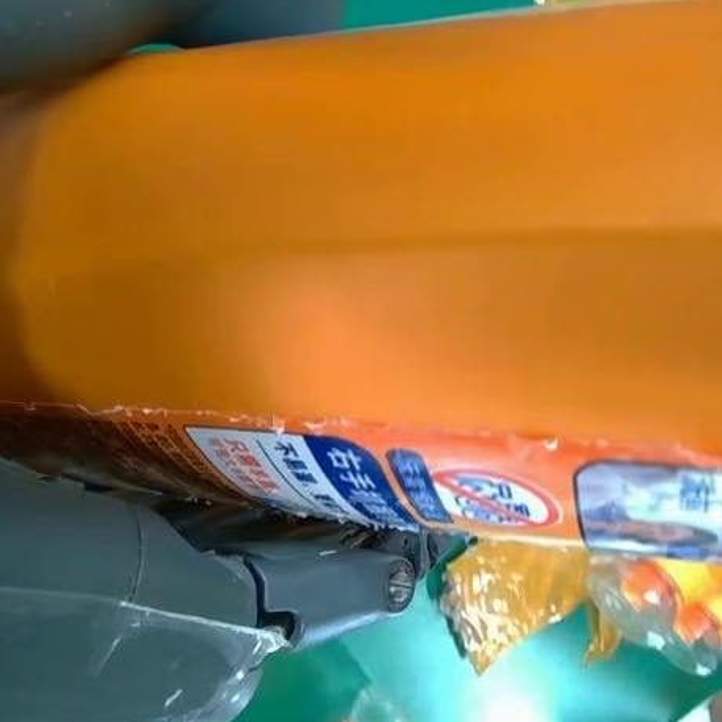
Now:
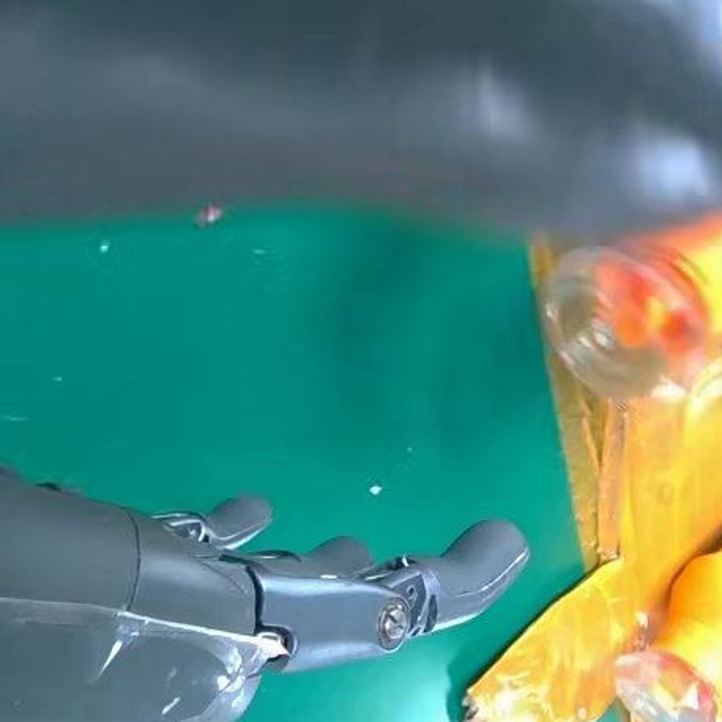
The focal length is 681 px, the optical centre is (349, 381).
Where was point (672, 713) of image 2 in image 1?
[636, 608]
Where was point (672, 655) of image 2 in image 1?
[642, 557]
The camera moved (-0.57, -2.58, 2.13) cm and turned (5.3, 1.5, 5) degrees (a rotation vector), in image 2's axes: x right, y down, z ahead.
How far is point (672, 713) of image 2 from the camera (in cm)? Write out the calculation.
Match in image 1: (636, 608)
Lens distortion: small
With the camera's turn undone = (636, 608) rotated by (-5.3, -1.5, -5) degrees = (646, 651)
Parallax in y = 651 − 713 = -62 px
Pixels from centre = 651 − 381 = 270 px
Depth = (focal length × move down − pixels from centre × move ahead) / parallax = (681 × (-2.58) − 270 × 2.13) / (-62) = (-1756.98 − 575.1) / (-62) = -2332.08 / (-62) = 37.6 cm
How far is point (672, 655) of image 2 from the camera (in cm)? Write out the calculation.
Match in image 1: (642, 557)
Lens distortion: small
With the camera's turn undone = (642, 557) rotated by (-5.3, -1.5, -5) degrees = (646, 597)
Parallax in y = 597 − 655 = -58 px
Pixels from centre = 597 − 381 = 216 px
Depth = (focal length × move down − pixels from centre × move ahead) / parallax = (681 × (-2.58) − 216 × 2.13) / (-58) = (-1756.98 − 460.08) / (-58) = -2217.06 / (-58) = 38.2 cm
